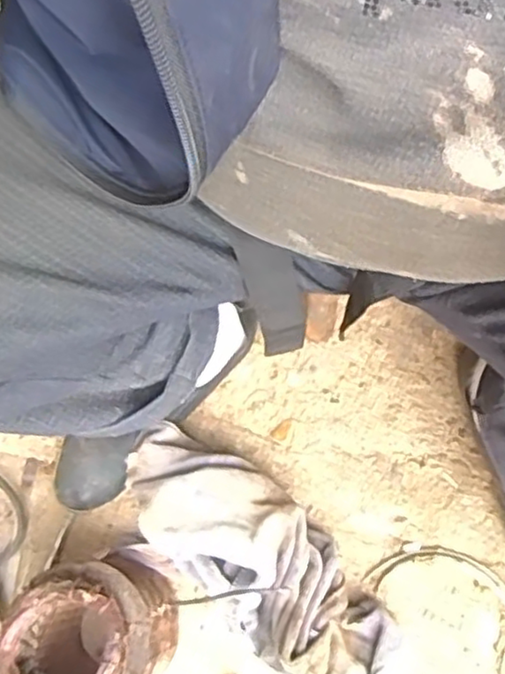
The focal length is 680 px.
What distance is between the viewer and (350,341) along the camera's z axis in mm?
708

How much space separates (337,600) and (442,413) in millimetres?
209

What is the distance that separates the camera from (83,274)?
36.8cm

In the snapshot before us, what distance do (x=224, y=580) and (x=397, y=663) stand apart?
0.604 feet

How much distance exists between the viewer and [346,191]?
0.276 metres

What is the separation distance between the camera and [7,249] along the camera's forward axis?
341 mm

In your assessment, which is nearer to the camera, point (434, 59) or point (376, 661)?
point (434, 59)

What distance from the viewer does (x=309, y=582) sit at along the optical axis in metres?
0.610

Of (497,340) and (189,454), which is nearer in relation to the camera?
(497,340)

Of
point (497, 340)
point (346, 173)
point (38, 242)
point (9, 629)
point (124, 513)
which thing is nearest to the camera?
point (346, 173)

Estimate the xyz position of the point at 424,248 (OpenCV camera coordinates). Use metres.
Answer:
(0.075, -0.039, 0.290)

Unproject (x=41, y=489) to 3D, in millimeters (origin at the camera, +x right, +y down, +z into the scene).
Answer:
(-211, 154, 707)

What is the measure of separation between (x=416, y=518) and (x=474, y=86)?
0.510 metres

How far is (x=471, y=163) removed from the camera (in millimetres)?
219

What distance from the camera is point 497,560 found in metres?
0.632

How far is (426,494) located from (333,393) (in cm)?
13.8

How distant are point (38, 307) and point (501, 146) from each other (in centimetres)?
24.7

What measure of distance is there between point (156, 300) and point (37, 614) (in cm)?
31.3

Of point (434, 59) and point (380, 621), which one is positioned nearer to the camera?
point (434, 59)

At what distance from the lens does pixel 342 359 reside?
0.704 m

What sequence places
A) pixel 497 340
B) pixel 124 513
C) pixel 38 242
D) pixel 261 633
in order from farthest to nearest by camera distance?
pixel 124 513 → pixel 261 633 → pixel 497 340 → pixel 38 242

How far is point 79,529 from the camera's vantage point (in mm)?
685

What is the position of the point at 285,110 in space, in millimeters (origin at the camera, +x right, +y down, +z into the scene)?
(13, -84, 252)
